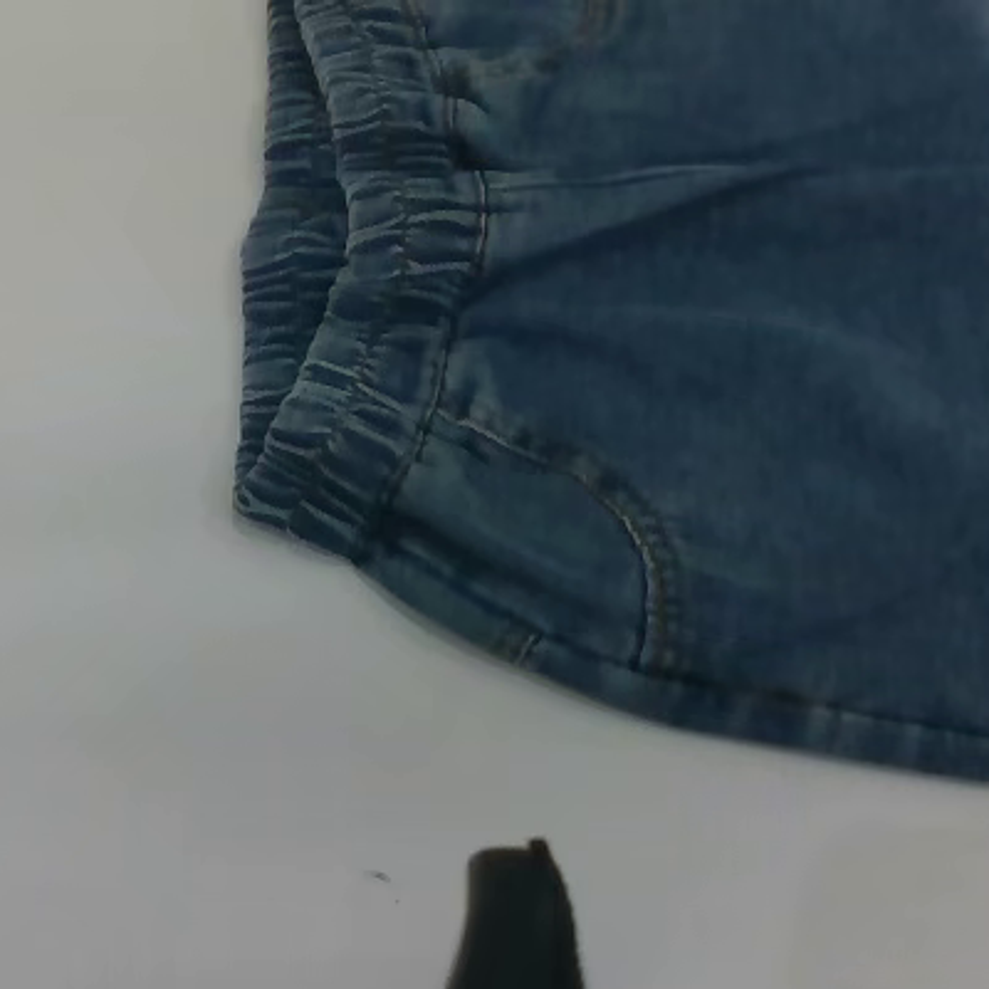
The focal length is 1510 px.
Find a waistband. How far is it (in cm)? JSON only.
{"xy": [369, 228], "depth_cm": 48.2}
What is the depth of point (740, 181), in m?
0.50
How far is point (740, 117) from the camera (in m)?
0.51
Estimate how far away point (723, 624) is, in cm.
43.0
